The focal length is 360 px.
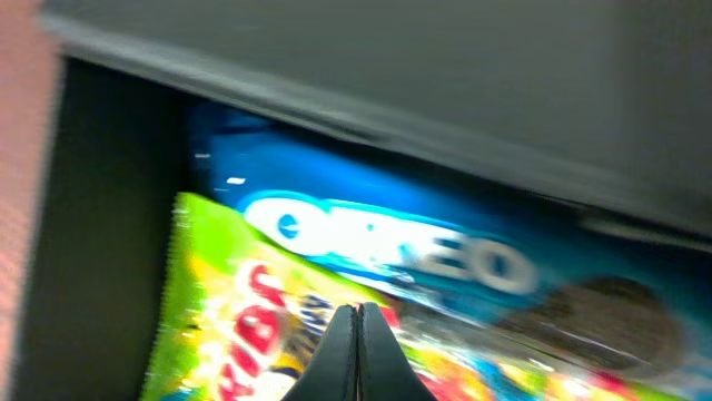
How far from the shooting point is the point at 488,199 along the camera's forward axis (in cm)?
9.9

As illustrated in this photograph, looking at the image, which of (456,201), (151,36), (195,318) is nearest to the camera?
(151,36)

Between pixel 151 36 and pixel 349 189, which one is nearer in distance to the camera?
pixel 151 36

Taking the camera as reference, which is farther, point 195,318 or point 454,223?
point 195,318

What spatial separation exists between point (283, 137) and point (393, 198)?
38 millimetres

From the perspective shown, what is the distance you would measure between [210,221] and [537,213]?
0.104 meters

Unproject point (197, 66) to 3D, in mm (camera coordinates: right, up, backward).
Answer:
(-32, 27, -74)

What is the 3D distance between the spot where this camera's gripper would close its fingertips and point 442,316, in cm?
2.9

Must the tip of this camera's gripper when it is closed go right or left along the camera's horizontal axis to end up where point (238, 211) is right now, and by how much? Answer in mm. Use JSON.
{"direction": "left", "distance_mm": 38}

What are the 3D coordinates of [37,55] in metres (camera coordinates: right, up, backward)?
(-0.157, 0.072, -0.178)

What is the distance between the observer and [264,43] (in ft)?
0.248

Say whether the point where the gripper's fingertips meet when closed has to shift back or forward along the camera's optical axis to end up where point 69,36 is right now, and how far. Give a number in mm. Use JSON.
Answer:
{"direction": "back", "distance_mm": 20}

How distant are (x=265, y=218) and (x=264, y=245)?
0.46 inches

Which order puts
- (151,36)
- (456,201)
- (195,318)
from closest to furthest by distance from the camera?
(151,36)
(456,201)
(195,318)

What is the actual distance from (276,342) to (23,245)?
168mm

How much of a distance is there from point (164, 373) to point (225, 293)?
4.7 cm

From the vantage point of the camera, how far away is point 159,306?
0.138 m

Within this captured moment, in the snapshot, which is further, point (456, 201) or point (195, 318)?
point (195, 318)

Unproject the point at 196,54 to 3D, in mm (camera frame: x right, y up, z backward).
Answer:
(-32, 30, -74)

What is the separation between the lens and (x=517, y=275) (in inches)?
3.91

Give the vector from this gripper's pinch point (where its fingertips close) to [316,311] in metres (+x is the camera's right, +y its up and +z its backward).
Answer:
(-0.012, -0.003, -0.026)

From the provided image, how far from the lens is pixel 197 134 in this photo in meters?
0.119

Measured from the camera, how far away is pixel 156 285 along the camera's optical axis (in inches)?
5.24

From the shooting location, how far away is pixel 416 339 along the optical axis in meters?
0.114

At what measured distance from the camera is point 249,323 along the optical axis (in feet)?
0.421

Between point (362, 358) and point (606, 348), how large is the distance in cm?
7.4

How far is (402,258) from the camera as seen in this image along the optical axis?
0.349ft
